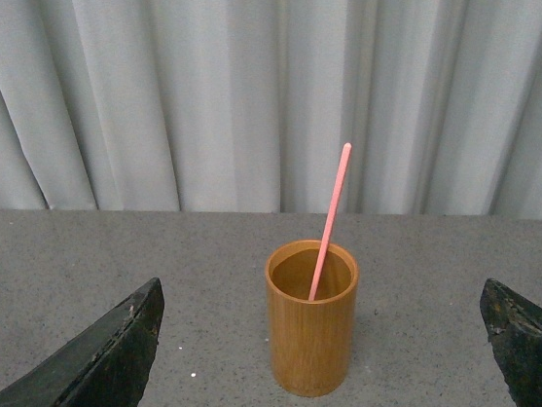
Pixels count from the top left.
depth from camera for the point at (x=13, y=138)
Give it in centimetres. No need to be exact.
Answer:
61 centimetres
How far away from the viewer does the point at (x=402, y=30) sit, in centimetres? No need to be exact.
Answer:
53 centimetres
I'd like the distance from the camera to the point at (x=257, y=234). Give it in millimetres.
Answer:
600 millimetres
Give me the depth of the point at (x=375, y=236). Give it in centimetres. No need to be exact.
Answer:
60 centimetres
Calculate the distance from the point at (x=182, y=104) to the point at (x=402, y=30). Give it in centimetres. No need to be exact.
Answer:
33 centimetres
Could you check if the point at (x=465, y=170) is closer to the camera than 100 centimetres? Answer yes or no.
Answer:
yes
